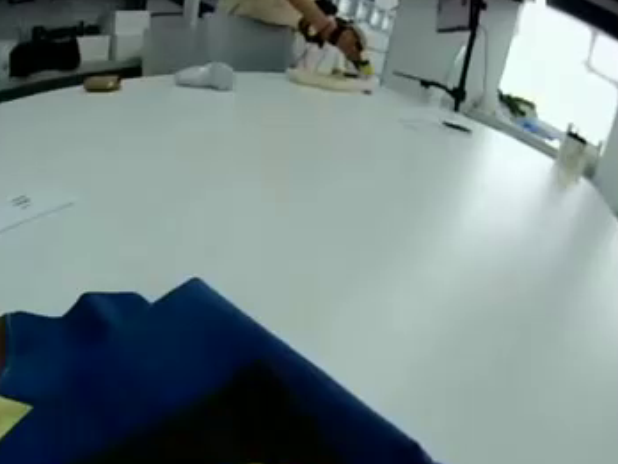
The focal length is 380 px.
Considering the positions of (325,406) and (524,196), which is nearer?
(325,406)

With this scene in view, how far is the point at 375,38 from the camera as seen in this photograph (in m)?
3.977

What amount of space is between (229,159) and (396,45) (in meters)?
5.514

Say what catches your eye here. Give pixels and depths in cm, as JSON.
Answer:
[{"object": "blue garment", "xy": [173, 392], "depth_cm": 11.8}, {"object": "white table", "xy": [366, 232], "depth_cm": 28.1}]

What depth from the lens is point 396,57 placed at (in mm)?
5033

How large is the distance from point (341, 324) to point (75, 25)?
269.1 centimetres

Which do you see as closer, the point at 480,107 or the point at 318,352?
the point at 318,352

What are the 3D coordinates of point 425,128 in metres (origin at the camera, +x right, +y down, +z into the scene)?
(0.266, -0.241, 0.815)

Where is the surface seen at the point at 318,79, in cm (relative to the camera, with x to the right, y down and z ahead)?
(3.7, -46.1, 107.1)

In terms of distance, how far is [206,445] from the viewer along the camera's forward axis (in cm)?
10.5

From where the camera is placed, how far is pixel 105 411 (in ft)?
0.348

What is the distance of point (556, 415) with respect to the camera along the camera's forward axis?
0.156m

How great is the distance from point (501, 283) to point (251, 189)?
213 mm

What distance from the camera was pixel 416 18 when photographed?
4.754 metres

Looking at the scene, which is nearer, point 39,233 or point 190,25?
point 39,233

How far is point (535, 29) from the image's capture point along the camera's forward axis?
408.5cm

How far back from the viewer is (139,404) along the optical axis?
0.365 ft
